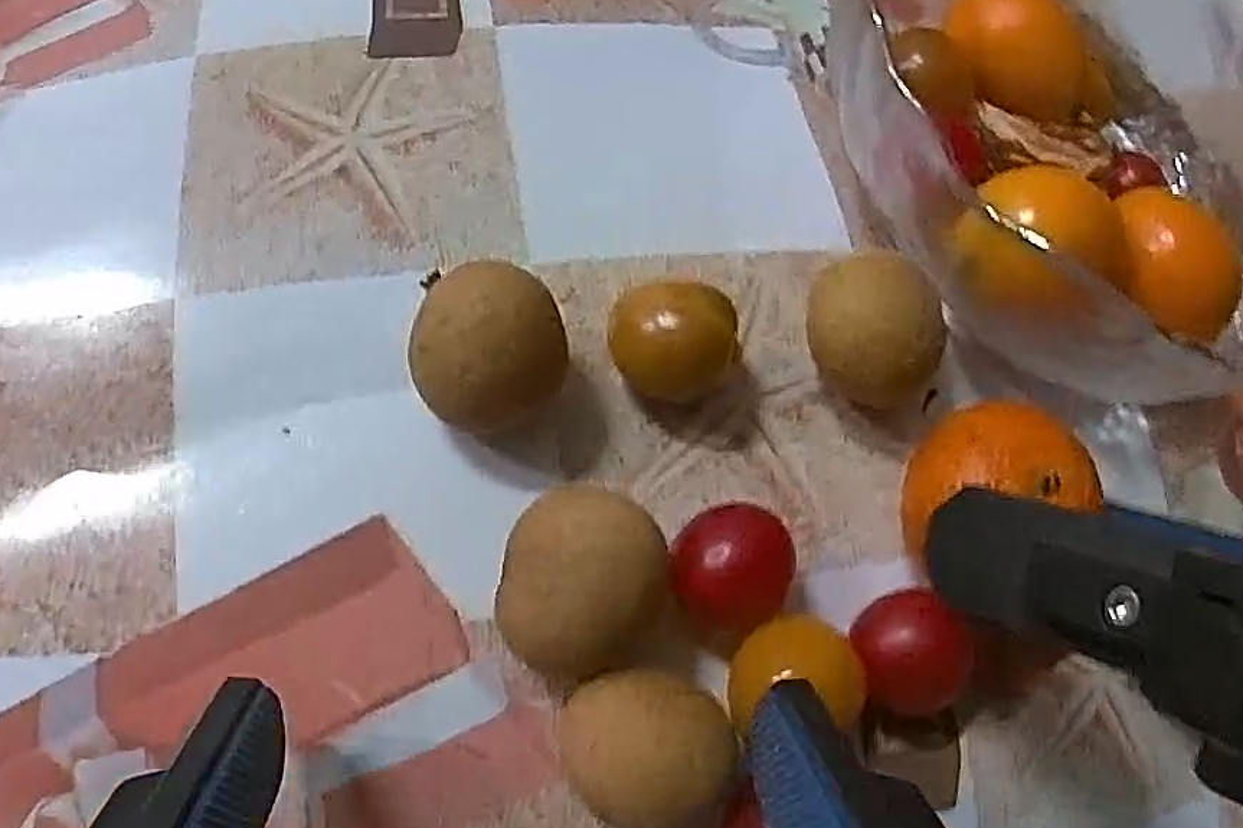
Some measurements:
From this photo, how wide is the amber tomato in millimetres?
21 millimeters
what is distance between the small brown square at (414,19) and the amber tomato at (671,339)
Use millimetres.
97 millimeters
